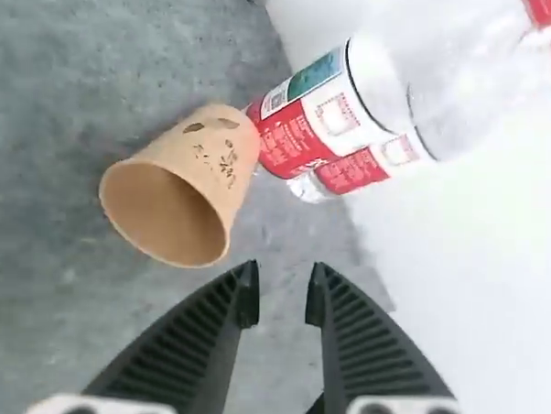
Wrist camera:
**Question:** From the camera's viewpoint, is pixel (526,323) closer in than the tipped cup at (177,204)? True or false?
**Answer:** False.

